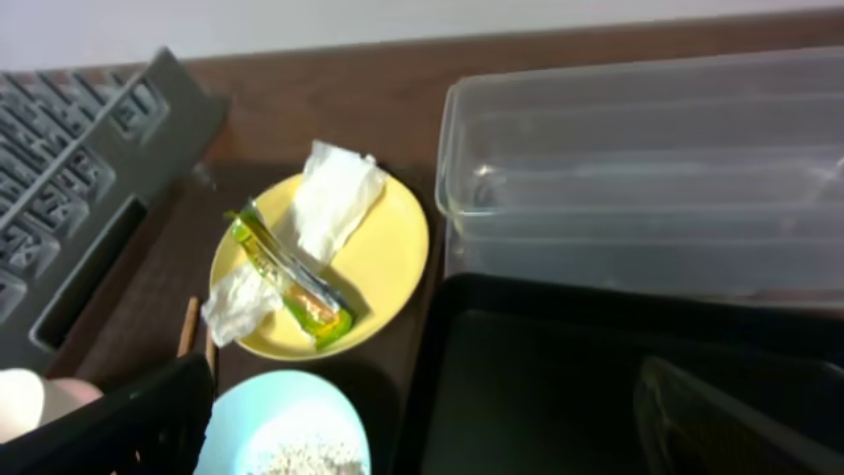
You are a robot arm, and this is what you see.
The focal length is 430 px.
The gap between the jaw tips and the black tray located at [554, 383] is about 0.217 m.
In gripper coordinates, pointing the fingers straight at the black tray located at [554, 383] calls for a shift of 0.089 m to the right and 0.134 m down.
